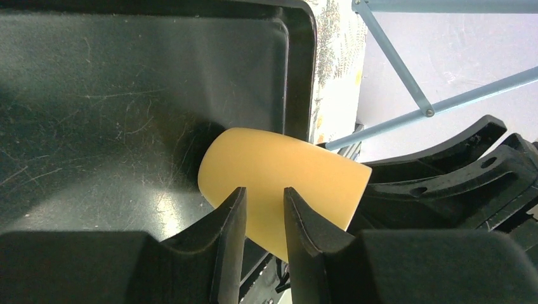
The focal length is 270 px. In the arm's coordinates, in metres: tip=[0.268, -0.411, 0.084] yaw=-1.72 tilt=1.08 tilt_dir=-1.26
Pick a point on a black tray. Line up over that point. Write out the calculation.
Black tray: pixel (133, 76)
Spot straight below the gripper: (177, 158)
Offset right in the picture ≈ -0.019 m
Offset up in the picture ≈ 0.057 m
Picture right, in the arm's axes = (cos(yaw), sin(yaw)) = (cos(-1.72), sin(-1.72)) = (-0.149, -0.989)
Picture up, in the arm's axes = (-sin(yaw), cos(yaw)) = (0.989, -0.149)
Move = offset right * picture right + offset up * picture up = -0.019 * (-0.149, -0.989) + 0.057 * (0.989, -0.149) = (0.059, 0.010) m
Goal = tip + move = (0.268, -0.411) + (0.059, 0.010) = (0.327, -0.401) m
Length of the move = sqrt(0.059^2 + 0.010^2) = 0.060 m
Lined up to begin with (within 0.02 m)? 0.060 >= 0.02, so no
